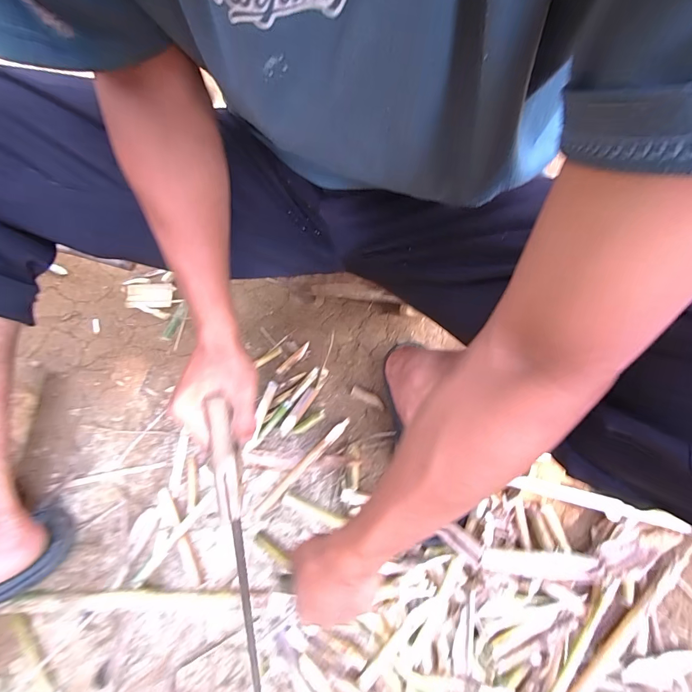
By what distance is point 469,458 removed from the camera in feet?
0.714

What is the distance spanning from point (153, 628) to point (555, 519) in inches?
21.16

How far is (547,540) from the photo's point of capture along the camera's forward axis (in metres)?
0.467

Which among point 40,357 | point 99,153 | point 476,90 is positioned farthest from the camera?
point 40,357

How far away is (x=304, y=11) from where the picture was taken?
15.9cm

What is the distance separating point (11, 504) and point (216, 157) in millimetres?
418

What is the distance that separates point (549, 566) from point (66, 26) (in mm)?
662

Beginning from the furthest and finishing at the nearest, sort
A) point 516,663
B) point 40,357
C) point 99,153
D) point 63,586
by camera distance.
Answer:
1. point 40,357
2. point 63,586
3. point 516,663
4. point 99,153

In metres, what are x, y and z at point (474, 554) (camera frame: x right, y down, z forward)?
(0.147, 0.239, 0.401)

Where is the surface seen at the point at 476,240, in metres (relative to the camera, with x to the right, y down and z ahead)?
(0.106, -0.085, 0.283)

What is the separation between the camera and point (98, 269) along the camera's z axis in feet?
2.215

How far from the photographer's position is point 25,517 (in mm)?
383

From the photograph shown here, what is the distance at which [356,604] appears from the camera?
0.323m

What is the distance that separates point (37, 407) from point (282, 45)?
61.4 centimetres

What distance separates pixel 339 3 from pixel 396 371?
0.399 meters

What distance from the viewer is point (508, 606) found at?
433 mm

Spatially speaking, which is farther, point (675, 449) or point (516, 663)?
point (516, 663)

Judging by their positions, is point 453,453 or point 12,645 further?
point 12,645

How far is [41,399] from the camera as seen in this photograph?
0.542 metres

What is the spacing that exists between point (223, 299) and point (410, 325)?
0.358m

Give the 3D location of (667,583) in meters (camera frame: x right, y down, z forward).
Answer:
(0.413, 0.305, 0.450)

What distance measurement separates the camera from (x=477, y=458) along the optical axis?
215mm

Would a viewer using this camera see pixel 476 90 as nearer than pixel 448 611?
Yes
